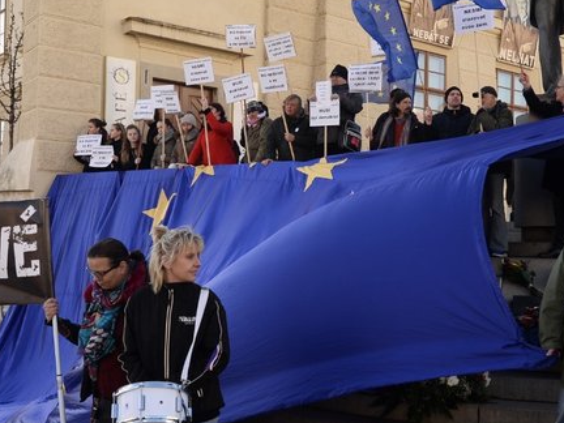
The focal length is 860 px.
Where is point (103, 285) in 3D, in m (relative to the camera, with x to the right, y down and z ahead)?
(-0.94, 0.40, 4.70)

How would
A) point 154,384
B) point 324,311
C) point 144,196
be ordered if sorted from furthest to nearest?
point 144,196, point 324,311, point 154,384

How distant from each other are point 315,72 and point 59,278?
742cm

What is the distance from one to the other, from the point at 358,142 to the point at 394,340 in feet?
15.9

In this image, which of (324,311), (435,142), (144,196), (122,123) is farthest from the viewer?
(122,123)

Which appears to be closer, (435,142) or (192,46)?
(435,142)

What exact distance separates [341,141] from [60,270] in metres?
3.66

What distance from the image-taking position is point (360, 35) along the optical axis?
16428 millimetres

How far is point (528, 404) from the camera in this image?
588 cm

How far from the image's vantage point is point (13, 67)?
18.0 meters

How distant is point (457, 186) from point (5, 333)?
18.9 feet

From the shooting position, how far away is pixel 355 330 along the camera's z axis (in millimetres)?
5640

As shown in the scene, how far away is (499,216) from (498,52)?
11.3 meters

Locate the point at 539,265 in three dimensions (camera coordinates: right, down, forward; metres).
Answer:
(2.34, 0.49, 7.56)

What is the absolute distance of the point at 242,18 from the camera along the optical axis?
50.5ft

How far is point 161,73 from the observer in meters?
14.6

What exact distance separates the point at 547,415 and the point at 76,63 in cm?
978

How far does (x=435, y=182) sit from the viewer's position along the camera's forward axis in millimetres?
6176

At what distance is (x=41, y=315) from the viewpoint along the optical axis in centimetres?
940

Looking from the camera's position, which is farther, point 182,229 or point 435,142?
point 435,142

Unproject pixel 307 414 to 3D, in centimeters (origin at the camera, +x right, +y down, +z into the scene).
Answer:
(19, 150, 629)

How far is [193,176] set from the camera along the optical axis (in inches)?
374
